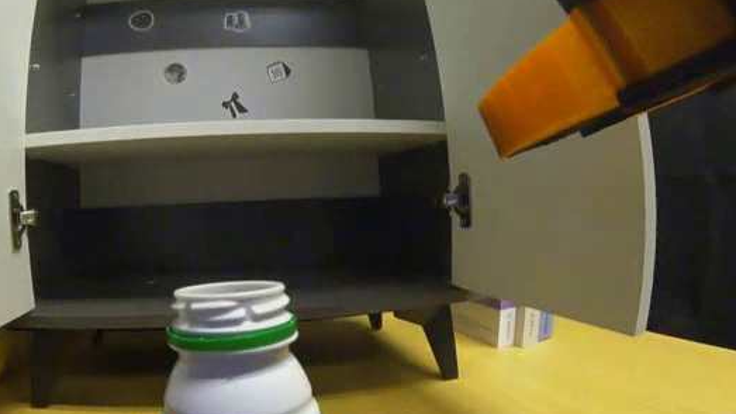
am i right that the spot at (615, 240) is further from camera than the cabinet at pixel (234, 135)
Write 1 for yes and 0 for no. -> 0
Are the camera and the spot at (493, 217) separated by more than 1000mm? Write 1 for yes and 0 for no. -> 0
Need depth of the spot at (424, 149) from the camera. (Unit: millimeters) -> Approximately 581mm.
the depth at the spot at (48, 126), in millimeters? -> It's about 465mm away.
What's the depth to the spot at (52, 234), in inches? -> Roughly 17.9in from the viewpoint.
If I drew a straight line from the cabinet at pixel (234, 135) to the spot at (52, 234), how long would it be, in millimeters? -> 280mm or so.
